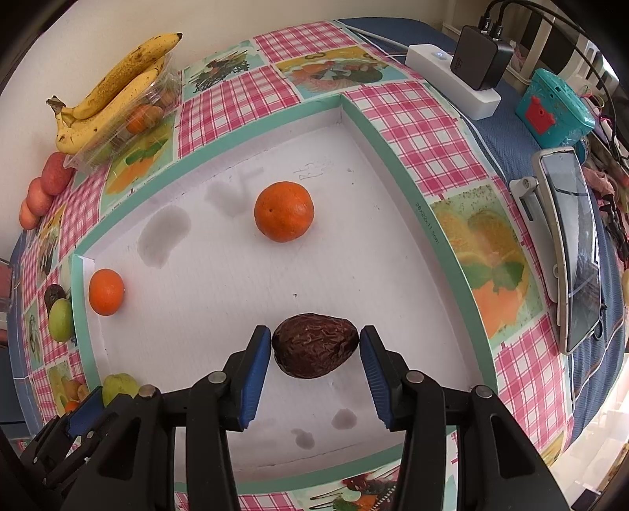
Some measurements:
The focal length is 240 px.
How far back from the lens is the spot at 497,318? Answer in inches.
around 5.2in
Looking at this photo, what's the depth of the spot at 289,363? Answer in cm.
around 11.1cm
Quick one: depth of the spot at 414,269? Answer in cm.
around 14.2cm
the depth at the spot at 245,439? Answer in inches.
around 5.2in
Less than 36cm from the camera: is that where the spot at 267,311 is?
yes
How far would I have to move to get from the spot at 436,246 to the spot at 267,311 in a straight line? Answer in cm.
around 10.9cm
